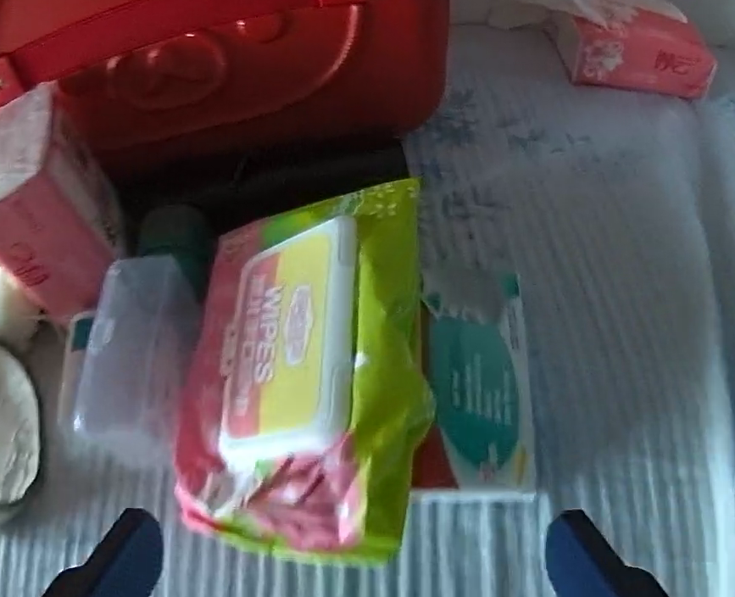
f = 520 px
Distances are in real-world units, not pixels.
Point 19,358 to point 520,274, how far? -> 27.1 cm.
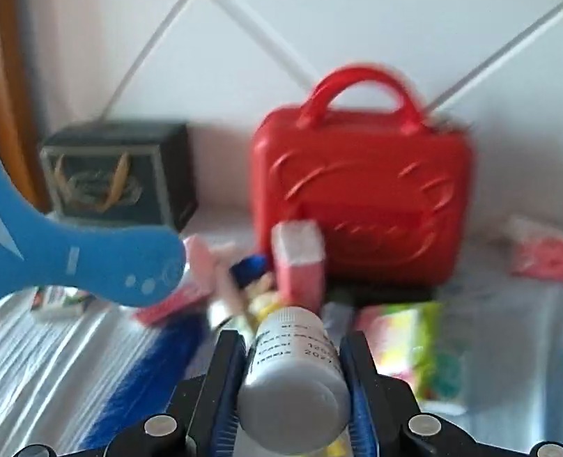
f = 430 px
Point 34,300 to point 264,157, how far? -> 40.8 cm.
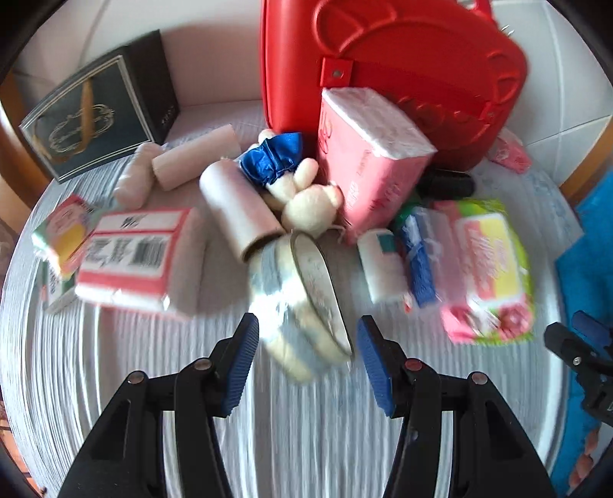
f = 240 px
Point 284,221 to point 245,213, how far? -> 3.3 cm.
